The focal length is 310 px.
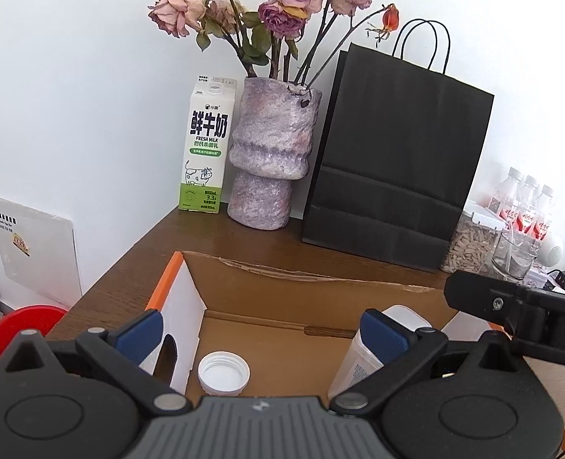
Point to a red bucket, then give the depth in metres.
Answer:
(10, 325), 0.643 metres

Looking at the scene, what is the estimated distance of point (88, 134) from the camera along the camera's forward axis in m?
0.594

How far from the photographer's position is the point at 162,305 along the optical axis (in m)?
0.209

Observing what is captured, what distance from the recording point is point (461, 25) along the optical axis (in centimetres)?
43.5

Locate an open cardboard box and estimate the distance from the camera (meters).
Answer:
(306,277), 0.291 meters

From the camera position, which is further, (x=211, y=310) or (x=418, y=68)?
(x=418, y=68)

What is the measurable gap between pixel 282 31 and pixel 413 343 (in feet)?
1.257

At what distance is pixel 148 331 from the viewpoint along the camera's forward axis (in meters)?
0.113

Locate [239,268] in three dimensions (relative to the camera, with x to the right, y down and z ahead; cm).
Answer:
(-4.0, 3.6, 28.3)

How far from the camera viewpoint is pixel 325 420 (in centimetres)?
5.3

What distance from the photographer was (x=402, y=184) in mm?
468

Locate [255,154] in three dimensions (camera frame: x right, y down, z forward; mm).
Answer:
(-40, -115, 462)

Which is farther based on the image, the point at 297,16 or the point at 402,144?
the point at 402,144

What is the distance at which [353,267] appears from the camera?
1.566ft

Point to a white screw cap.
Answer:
(223, 372)

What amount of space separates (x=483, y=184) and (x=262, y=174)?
466mm

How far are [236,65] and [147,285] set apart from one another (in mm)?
425

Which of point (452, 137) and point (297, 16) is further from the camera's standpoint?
point (452, 137)

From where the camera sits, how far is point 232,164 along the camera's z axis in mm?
488

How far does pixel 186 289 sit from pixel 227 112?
1.057 feet
